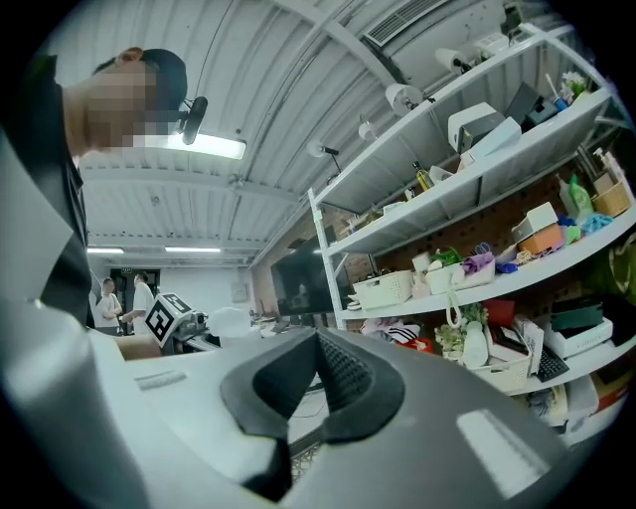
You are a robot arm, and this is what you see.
Of the two, the point at [281, 141] and the point at [249, 122], the farther is the point at [281, 141].
Out of the point at [310, 219] and the point at [237, 218], closest to the camera is the point at [310, 219].
In this photo, of the point at [441, 161] and the point at [191, 169], the more distant one is the point at [191, 169].
The segment joining the point at [292, 157] and the point at [281, 141] has a length of 0.9ft.
Relative to the camera, the point at [292, 157] sits at a depth of 5.8ft.
